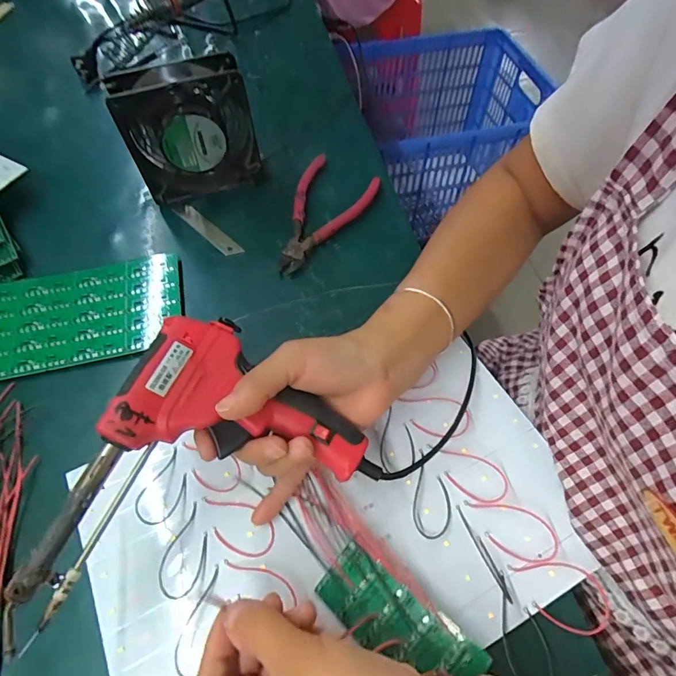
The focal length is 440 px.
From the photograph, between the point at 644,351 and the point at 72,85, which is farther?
the point at 72,85

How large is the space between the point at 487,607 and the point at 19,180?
0.581 metres

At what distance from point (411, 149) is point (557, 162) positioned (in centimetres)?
74.0

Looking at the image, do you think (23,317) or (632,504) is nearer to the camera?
(632,504)

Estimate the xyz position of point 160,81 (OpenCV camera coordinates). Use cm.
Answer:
(-15.3, -22.1, 38.0)

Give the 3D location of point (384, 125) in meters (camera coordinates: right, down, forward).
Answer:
(0.141, -0.641, 1.329)

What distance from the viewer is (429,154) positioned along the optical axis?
1.019 metres

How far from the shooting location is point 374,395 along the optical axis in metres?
0.298

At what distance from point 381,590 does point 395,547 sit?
0.102 feet

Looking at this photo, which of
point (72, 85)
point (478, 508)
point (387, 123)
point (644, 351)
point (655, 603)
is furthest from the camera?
point (387, 123)

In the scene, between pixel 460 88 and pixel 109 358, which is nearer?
pixel 109 358

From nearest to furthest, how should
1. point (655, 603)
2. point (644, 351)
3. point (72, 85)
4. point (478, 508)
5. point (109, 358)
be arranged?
point (644, 351) < point (655, 603) < point (478, 508) < point (109, 358) < point (72, 85)

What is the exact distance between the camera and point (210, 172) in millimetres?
464

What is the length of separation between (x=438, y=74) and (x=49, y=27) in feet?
3.346

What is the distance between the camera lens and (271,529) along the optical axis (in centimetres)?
30.7

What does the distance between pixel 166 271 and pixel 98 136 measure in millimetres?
237

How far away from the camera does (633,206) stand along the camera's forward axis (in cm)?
21.7

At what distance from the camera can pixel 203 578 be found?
291mm

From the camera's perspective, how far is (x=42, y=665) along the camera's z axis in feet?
0.891

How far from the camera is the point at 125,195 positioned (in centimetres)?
48.8

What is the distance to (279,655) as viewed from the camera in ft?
0.673

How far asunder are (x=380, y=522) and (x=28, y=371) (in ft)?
1.025

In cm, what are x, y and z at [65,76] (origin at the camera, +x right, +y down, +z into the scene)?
(-36.8, -35.4, 59.7)
